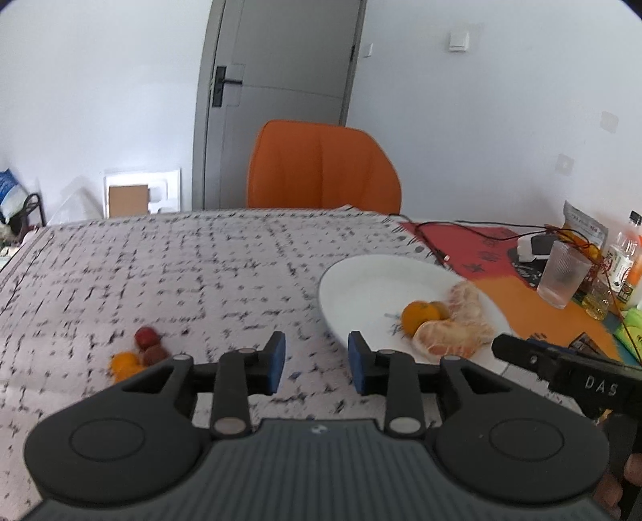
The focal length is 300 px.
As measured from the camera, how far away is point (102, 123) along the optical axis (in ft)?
3.812

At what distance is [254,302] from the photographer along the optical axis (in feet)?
0.994

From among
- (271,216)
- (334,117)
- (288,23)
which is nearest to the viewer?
(271,216)

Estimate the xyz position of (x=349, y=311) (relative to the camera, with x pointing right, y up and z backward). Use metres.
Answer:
(0.031, -0.043, -0.295)

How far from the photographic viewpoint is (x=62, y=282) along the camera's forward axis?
26.2 centimetres

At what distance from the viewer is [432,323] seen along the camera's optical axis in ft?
0.864

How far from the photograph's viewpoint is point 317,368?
0.243 m

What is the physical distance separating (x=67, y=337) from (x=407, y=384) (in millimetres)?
287

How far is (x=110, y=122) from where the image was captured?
3.884ft

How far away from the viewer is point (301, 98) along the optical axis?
1.529 m

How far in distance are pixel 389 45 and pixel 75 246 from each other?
5.235ft

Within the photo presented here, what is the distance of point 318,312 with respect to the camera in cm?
30.7

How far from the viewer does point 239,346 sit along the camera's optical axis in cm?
25.1

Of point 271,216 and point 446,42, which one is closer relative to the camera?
point 271,216

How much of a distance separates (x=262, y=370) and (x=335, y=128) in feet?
2.899

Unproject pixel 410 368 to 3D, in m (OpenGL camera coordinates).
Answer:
(0.029, -0.032, -0.088)

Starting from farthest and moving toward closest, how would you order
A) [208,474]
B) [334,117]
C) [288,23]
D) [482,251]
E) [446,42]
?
[334,117], [288,23], [446,42], [482,251], [208,474]

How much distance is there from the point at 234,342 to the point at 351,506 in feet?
0.759

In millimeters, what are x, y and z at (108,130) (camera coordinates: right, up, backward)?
(-1146, 752, -1203)

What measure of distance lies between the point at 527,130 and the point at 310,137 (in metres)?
0.673

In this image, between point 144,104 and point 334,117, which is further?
point 334,117

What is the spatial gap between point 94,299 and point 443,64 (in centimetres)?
131.8

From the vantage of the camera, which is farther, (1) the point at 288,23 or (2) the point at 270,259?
(1) the point at 288,23
